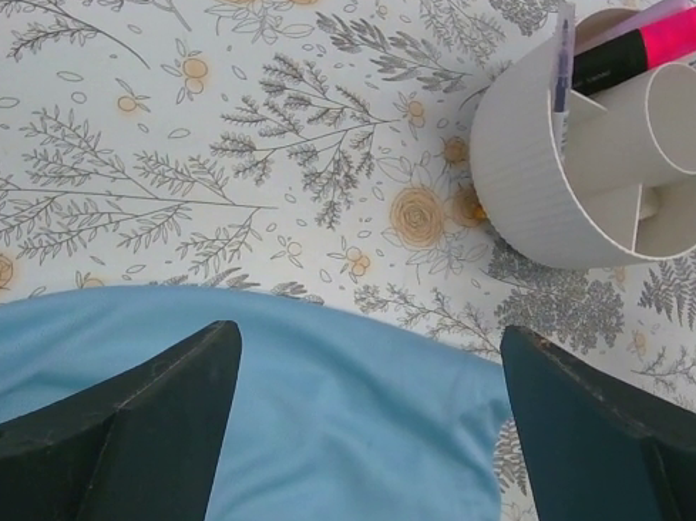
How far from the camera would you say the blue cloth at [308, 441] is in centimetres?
29.7

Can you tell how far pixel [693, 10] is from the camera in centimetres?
29.0

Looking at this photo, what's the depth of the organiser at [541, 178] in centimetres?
29.4

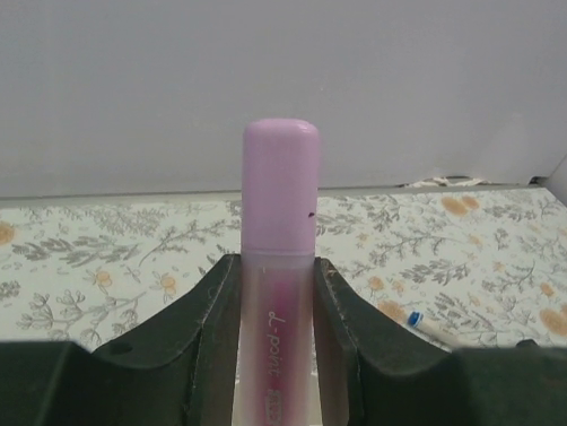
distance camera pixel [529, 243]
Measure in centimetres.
63.7

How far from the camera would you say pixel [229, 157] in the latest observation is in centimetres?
52.6

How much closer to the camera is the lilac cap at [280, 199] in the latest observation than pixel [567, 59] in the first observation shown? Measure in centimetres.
13.3

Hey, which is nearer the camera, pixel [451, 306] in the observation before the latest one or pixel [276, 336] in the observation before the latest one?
pixel [276, 336] in the observation before the latest one

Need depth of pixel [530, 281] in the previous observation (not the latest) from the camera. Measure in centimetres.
38.6

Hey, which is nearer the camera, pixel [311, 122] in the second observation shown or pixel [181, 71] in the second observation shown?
pixel [181, 71] in the second observation shown

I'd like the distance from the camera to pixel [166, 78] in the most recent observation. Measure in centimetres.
43.0

